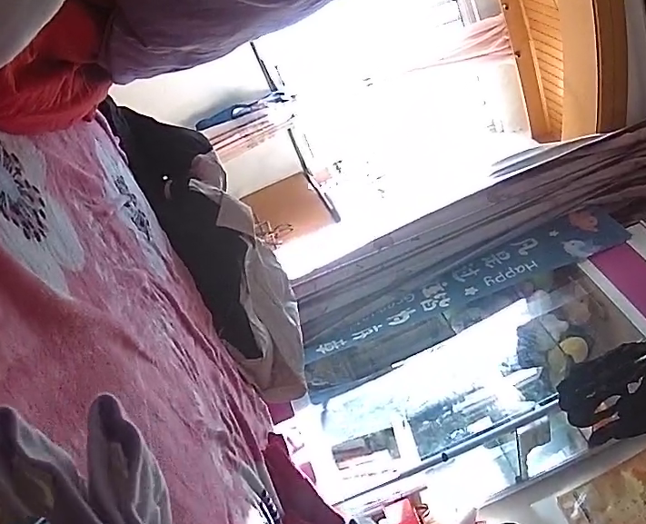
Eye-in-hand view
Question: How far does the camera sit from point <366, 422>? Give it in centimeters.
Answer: Maybe 227.2 centimeters.

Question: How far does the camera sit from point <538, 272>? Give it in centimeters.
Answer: Maybe 251.5 centimeters.

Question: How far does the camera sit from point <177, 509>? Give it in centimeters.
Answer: Maybe 47.1 centimeters.

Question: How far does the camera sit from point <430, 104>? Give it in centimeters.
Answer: Maybe 382.0 centimeters.

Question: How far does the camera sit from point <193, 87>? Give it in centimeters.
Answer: Maybe 346.5 centimeters.

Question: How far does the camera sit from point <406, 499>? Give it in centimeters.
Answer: Maybe 203.6 centimeters.

